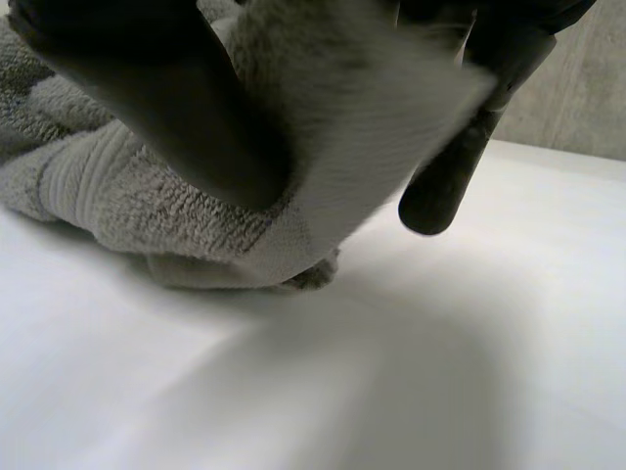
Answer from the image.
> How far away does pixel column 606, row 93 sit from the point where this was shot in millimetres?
about 513 millimetres
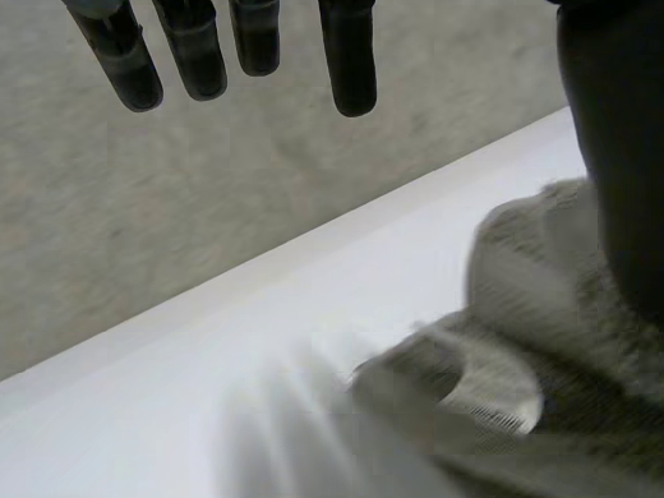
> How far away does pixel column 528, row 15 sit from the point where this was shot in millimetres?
about 734 millimetres
